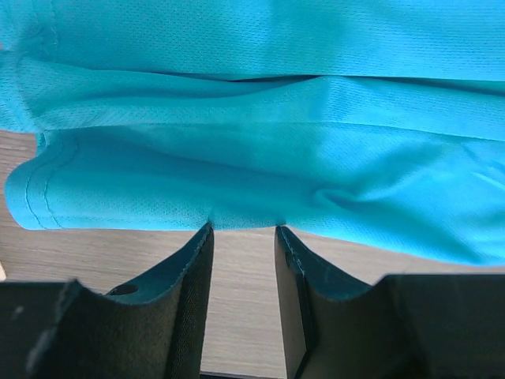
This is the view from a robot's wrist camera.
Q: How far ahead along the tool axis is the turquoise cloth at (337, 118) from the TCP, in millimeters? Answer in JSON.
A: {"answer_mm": 40}
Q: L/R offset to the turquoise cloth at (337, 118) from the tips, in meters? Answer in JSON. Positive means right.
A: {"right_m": 0.044}
